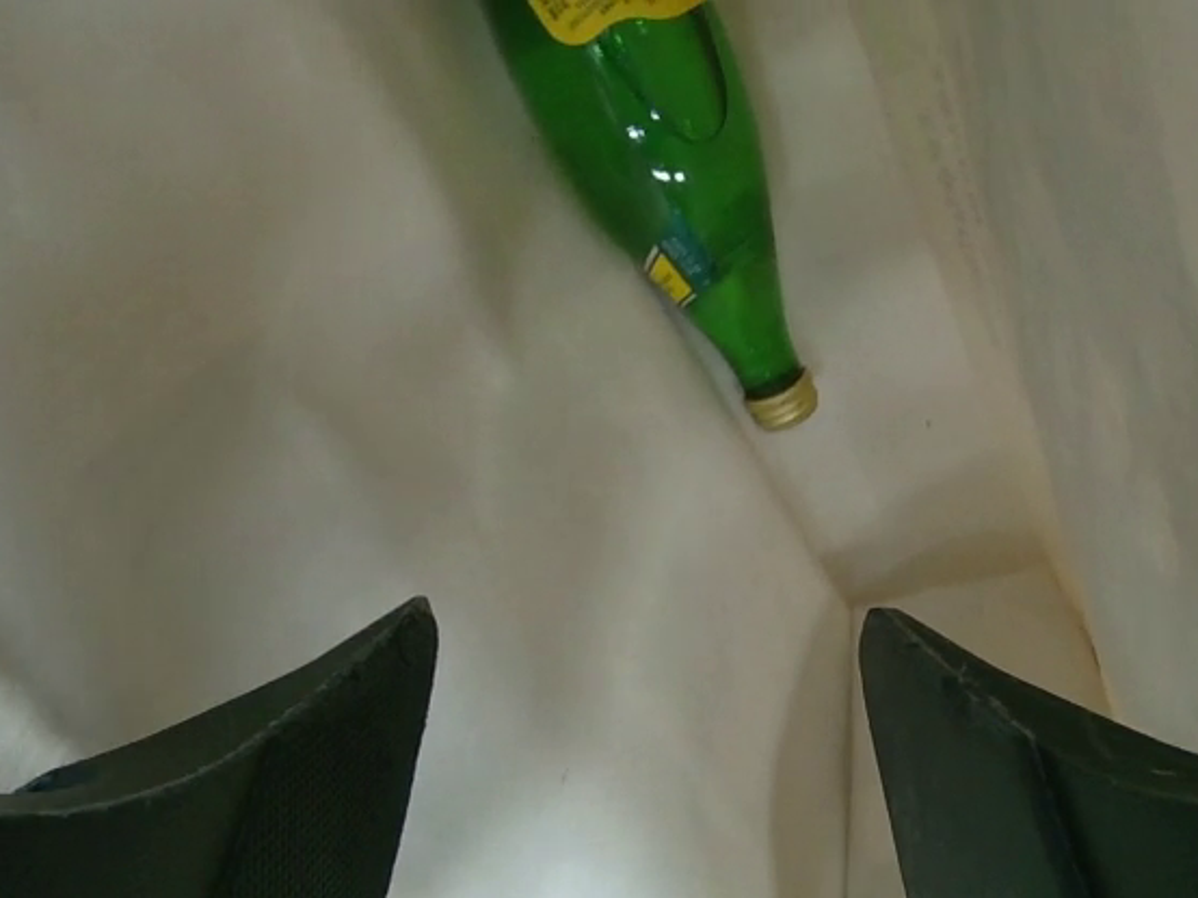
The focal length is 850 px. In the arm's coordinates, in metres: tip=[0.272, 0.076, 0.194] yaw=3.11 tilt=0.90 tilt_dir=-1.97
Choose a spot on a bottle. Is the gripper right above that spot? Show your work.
Bottle: at (632, 85)
Spot straight below the gripper: (470, 551)
Error right in the image ≈ 0.041 m
Error up in the image ≈ 0.146 m
Image right, in the arm's axes = (cos(yaw), sin(yaw)) = (cos(3.11), sin(3.11)) = (-1.000, 0.032)
Image up, in the arm's axes = (-sin(yaw), cos(yaw)) = (-0.032, -1.000)
Move = error right × image right + error up × image up = 0.041 × (-1.000, 0.032) + 0.146 × (-0.032, -1.000) = (-0.046, -0.145) m
New position = tip + move = (0.272, 0.076) + (-0.046, -0.145) = (0.226, -0.069) m
Distance to move = √((-0.046)² + (-0.145)²) = 0.152 m
Lined up (within 0.02 m)? 0.152 ≥ 0.02, so no
